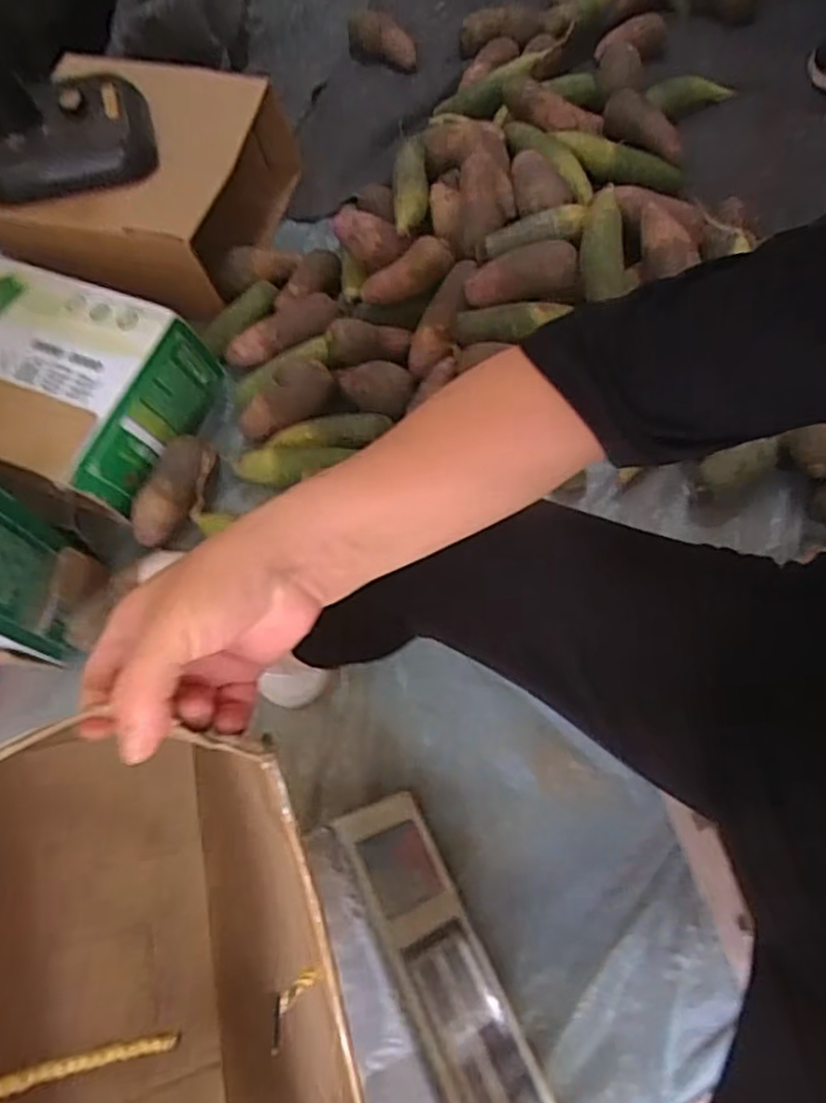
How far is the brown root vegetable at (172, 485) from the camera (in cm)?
91.7
